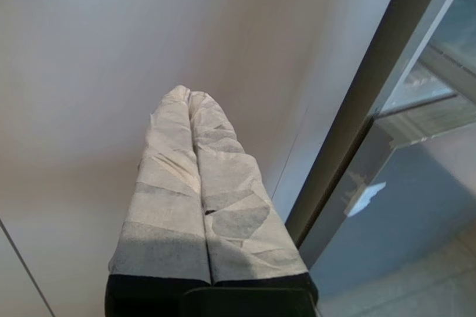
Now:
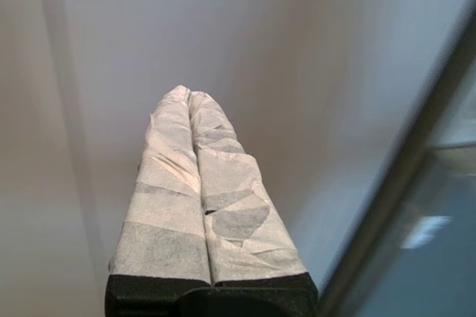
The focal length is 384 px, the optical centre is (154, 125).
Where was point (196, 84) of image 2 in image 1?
[107, 86]
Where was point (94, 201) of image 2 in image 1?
[11, 225]
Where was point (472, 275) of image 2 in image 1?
[408, 222]
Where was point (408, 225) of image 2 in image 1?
[351, 193]
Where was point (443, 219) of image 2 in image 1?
[385, 185]
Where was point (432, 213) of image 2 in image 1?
[375, 182]
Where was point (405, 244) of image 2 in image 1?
[350, 211]
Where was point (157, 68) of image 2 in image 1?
[52, 74]
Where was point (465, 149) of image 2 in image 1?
[405, 114]
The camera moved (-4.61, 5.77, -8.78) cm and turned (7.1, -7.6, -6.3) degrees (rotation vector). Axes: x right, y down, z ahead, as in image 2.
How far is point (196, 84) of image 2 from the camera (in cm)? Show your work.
In image 1: (107, 86)
Lens distortion: small
Corrected for the turn = (107, 86) rotated by (-7.1, 7.6, 6.3) degrees = (160, 132)
Parallax in y = 132 - 84 = 48 px
Pixels from centre = 132 - 125 = 7 px
Depth = (focal length * move down - pixels from centre * move ahead) / parallax = (384 * 5.77 - 7 * (-8.78)) / 48 = (2215.68 - (-61.46)) / 48 = 2277.14 / 48 = 47.4 cm
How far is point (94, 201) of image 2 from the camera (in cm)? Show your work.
In image 1: (11, 225)
Lens distortion: small
Corrected for the turn = (11, 225) rotated by (-7.1, 7.6, 6.3) degrees = (50, 259)
Parallax in y = 259 - 201 = 58 px
Pixels from centre = 259 - 125 = 134 px
Depth = (focal length * move down - pixels from centre * move ahead) / parallax = (384 * 5.77 - 134 * (-8.78)) / 58 = (2215.68 - (-1176.52)) / 58 = 3392.2 / 58 = 58.5 cm
